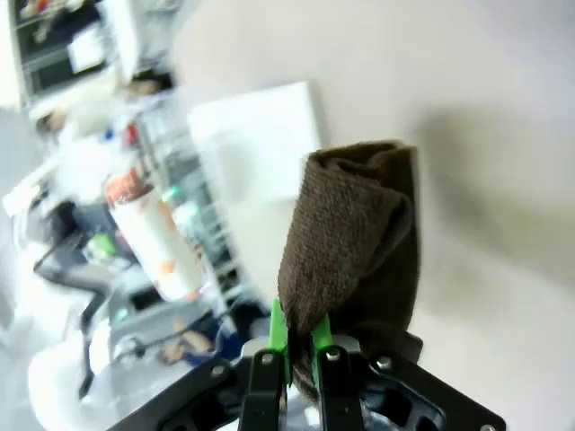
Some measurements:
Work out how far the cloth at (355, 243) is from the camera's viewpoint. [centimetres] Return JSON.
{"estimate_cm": 11.1}

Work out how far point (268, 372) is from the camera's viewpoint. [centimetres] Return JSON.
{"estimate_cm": 9.2}

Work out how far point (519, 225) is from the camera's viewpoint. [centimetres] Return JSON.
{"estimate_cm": 15.5}

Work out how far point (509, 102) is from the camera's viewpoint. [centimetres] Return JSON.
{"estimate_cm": 13.3}

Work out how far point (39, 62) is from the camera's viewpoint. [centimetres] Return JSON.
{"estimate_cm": 311.7}

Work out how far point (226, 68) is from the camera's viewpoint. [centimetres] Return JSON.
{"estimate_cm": 41.7}

